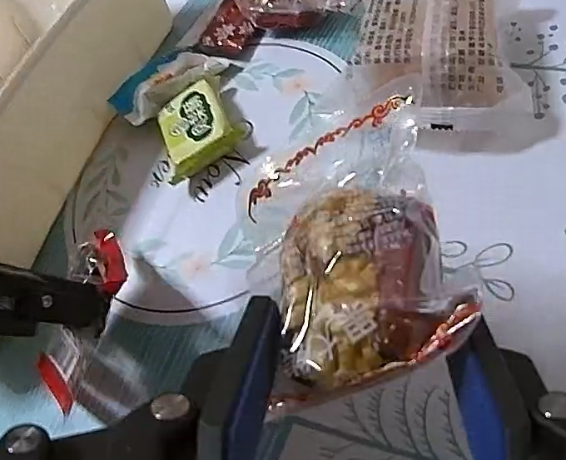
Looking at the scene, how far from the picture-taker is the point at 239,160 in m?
0.288

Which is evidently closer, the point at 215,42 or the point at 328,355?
the point at 328,355

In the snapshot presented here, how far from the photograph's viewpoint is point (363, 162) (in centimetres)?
14.1

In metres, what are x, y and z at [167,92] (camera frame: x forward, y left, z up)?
(0.315, 0.076, 0.086)

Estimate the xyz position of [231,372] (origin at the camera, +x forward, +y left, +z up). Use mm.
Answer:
(93, 10, -27)

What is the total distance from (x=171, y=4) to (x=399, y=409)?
38.2cm

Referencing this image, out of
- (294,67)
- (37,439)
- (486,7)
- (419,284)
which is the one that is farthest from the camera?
(294,67)

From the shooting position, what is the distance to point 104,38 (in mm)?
320

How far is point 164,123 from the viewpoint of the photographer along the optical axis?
30.3 cm

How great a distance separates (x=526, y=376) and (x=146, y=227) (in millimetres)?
239

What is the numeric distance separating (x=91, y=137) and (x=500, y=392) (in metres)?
0.315

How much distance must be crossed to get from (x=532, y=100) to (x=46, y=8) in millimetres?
459

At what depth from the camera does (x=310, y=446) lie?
197 millimetres

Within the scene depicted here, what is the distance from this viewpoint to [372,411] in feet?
0.643

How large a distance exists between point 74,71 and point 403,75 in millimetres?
211

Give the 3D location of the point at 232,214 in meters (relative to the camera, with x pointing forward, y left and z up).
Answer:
(0.270, 0.027, 0.008)

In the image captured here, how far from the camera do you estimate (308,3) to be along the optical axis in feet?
1.008

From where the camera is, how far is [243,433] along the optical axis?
8.4 centimetres

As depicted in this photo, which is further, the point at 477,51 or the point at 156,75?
the point at 156,75

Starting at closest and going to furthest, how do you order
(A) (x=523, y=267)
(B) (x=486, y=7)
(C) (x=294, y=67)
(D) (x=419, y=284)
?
1. (D) (x=419, y=284)
2. (A) (x=523, y=267)
3. (B) (x=486, y=7)
4. (C) (x=294, y=67)

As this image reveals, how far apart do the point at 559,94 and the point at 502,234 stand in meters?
0.093

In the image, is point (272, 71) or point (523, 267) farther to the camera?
point (272, 71)

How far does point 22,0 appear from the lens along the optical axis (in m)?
0.448
